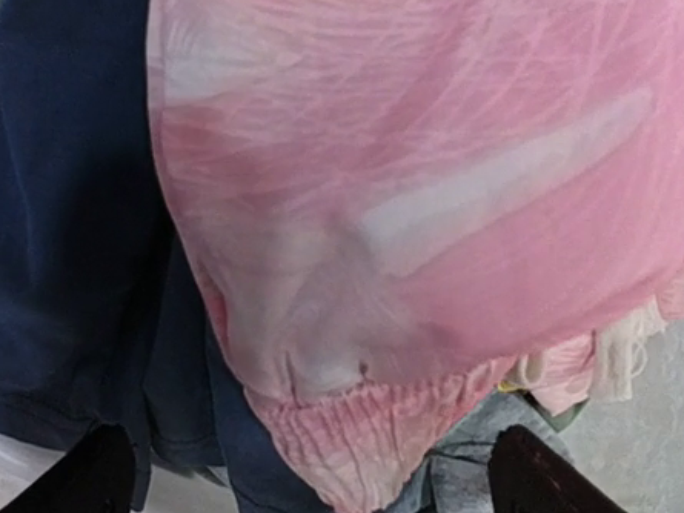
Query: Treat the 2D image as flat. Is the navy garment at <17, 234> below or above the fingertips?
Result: above
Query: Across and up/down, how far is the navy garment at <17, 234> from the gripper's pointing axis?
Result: 7.5 centimeters left, then 2.6 centimeters up
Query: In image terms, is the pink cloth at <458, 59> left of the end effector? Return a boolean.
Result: false
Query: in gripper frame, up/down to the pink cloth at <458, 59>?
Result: 7.3 centimeters up
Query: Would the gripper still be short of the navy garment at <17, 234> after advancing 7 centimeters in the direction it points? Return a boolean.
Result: false
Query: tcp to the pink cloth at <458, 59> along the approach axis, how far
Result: about 1.3 centimeters
